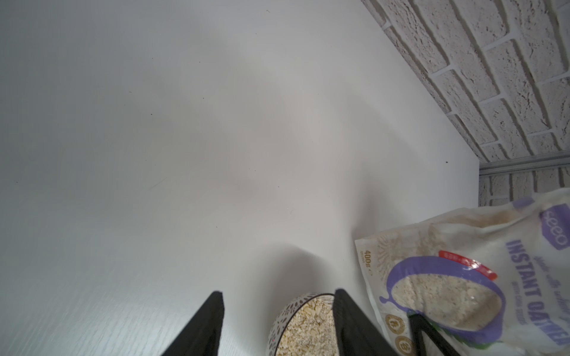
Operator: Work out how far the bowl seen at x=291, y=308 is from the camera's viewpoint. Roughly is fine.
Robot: I'd estimate 200 mm.
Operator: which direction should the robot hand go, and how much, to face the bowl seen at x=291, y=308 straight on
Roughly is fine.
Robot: Approximately 11 mm to the right and 108 mm down.
